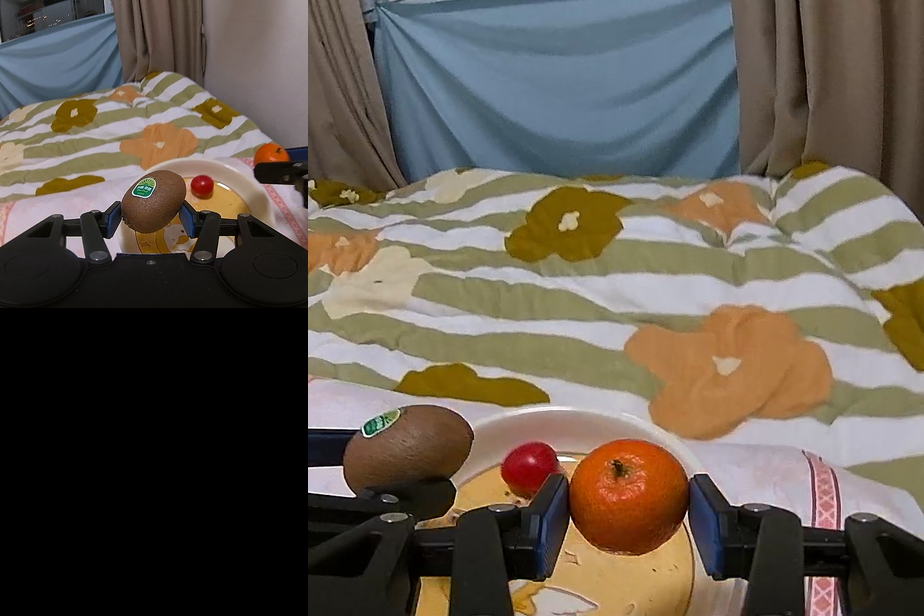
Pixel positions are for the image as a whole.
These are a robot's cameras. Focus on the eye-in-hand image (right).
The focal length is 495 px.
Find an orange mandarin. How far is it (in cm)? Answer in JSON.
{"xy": [628, 494], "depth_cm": 12.4}
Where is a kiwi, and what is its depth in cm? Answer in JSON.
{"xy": [408, 448], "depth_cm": 19.5}
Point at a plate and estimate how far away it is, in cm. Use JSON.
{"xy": [511, 425], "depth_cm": 30.5}
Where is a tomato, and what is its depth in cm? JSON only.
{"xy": [530, 468], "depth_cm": 28.1}
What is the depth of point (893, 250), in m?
0.801
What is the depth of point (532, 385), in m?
0.644
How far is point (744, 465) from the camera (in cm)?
30.4
